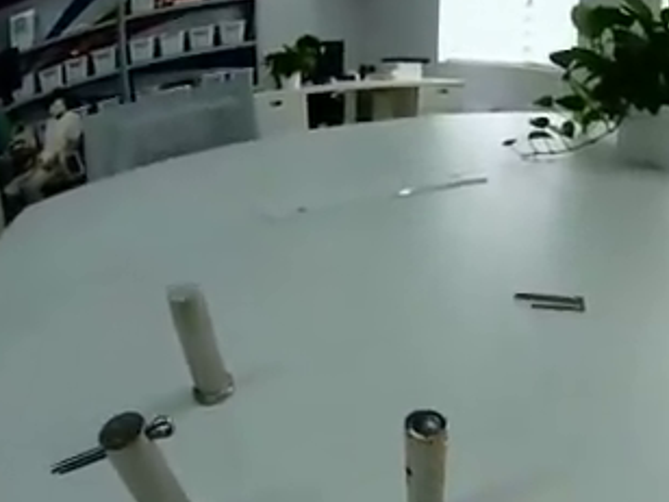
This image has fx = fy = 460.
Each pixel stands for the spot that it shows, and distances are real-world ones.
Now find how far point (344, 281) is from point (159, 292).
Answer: Just about 16.3 centimetres.
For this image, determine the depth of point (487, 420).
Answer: Roughly 20.6 centimetres from the viewpoint.
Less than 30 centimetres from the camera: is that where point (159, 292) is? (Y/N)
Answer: N
